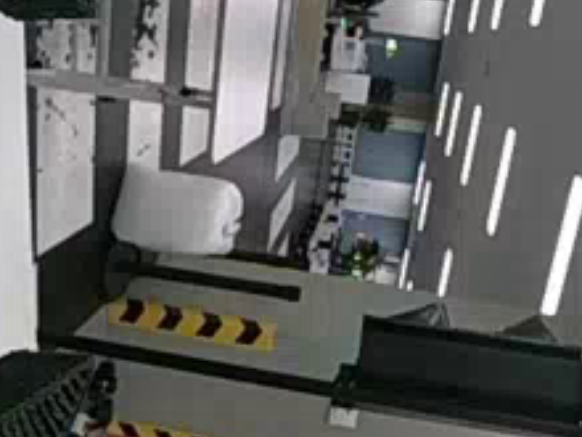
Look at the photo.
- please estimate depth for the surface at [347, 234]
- 13.28 meters
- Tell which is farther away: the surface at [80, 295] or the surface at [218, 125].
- The surface at [80, 295]
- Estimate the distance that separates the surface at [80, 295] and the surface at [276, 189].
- 4.96 meters
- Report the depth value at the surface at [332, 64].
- 9.41 meters
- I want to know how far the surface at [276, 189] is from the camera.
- 7.31 meters
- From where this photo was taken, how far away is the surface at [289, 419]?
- 2.76 meters
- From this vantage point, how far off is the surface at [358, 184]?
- 13.07 meters
